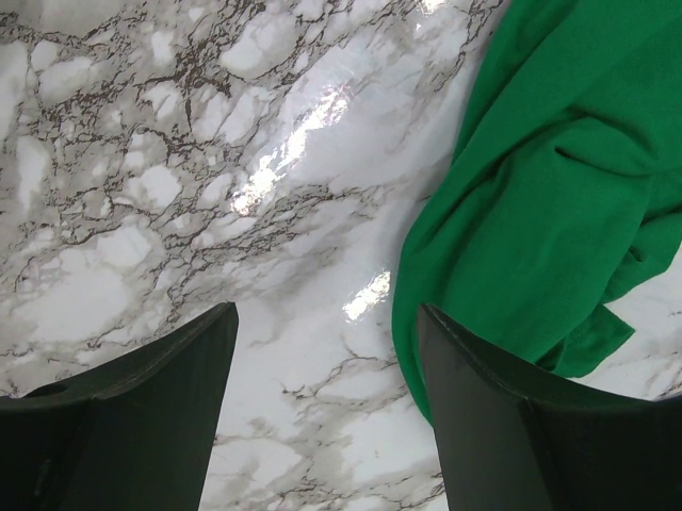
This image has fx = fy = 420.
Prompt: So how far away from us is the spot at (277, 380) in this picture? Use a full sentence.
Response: In this image, the depth of the spot at (277, 380) is roughly 26.4 cm.

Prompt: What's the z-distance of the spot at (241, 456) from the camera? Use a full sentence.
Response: The distance between the lens and the spot at (241, 456) is 28.9 cm.

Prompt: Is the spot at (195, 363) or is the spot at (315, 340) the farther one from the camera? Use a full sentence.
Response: Of the spot at (195, 363) and the spot at (315, 340), the one farther from the camera is the spot at (315, 340).

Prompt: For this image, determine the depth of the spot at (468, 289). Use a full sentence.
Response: The distance between the lens and the spot at (468, 289) is 18.8 cm.

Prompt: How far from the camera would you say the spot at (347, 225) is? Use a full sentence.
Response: The estimated depth of the spot at (347, 225) from the camera is 22.6 cm.

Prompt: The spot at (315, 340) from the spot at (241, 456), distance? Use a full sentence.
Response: The distance separating the spot at (315, 340) and the spot at (241, 456) is roughly 11.1 cm.

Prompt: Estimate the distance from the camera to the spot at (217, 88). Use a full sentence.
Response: The distance between the lens and the spot at (217, 88) is 20.6 cm.

